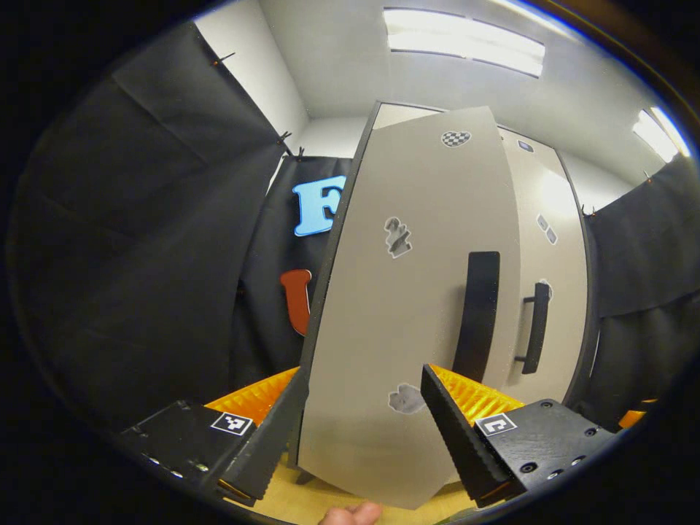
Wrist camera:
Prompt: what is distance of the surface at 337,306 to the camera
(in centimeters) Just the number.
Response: 33.6

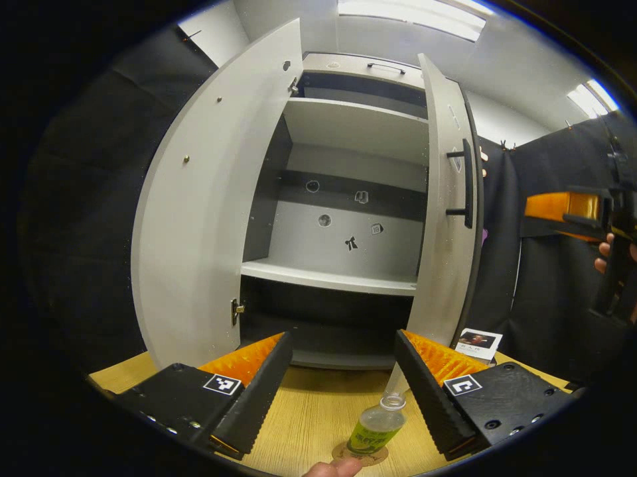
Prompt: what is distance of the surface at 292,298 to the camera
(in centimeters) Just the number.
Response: 65.9

